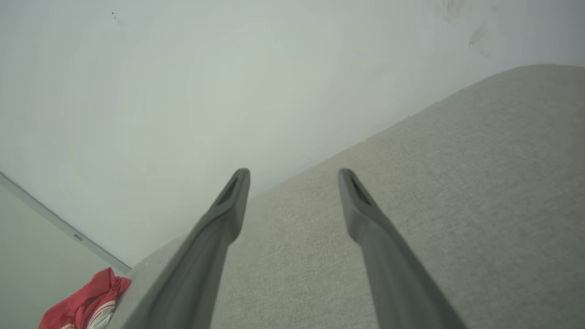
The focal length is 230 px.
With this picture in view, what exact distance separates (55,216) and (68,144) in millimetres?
393

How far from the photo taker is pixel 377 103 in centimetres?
56.4

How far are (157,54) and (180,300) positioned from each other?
65.1 cm

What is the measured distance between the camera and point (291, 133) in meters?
0.617

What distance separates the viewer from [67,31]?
525mm

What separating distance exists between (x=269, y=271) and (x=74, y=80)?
738 millimetres

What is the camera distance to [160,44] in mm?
533

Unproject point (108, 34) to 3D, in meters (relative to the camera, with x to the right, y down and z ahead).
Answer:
(-0.452, -0.313, 0.528)

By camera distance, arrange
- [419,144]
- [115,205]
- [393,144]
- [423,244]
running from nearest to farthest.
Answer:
[423,244] < [419,144] < [393,144] < [115,205]

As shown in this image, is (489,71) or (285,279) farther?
(489,71)

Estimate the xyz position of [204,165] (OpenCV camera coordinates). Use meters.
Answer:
(-0.267, 0.009, 0.687)

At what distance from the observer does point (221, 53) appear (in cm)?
53.4

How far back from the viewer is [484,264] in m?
0.171

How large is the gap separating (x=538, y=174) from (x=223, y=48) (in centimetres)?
58.7

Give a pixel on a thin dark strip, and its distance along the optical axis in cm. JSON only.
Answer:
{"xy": [59, 224], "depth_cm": 84.8}

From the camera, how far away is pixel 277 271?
0.943ft

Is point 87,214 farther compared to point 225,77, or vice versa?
point 87,214

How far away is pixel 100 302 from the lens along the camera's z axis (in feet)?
1.545
